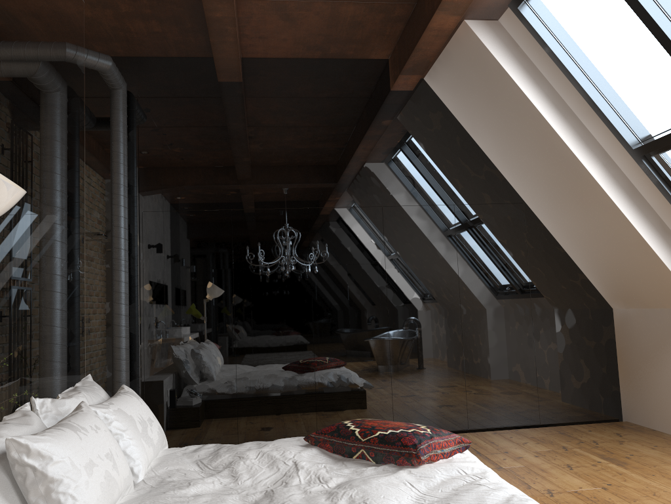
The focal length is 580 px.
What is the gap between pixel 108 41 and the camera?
15.6 ft

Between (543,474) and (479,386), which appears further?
(479,386)

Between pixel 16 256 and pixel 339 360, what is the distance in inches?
111

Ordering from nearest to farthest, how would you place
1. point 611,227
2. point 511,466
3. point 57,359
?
1. point 57,359
2. point 511,466
3. point 611,227

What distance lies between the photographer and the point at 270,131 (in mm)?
5123

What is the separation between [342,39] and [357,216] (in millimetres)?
1502

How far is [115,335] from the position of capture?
15.0 feet

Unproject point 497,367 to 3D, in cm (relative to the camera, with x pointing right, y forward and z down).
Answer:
(144, 516, 102)

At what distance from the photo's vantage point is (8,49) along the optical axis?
112 inches

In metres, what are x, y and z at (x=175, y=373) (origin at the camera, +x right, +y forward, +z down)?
(-1.33, 4.82, 1.01)

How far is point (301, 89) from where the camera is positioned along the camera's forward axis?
17.0 ft

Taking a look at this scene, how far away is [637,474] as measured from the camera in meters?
3.65

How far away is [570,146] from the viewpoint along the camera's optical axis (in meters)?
4.26

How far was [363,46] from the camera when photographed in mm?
5049

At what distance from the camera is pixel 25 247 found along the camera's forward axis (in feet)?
9.73

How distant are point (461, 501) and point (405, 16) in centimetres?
367

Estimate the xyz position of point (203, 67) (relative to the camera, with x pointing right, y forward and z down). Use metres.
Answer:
(-1.16, 5.10, -1.61)

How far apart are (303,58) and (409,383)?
303 centimetres

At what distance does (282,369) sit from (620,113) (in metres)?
3.24

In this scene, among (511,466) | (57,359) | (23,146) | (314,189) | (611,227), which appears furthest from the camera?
(314,189)

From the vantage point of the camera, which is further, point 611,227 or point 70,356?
point 611,227

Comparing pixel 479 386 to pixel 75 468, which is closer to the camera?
pixel 75 468

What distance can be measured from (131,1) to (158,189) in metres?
1.49
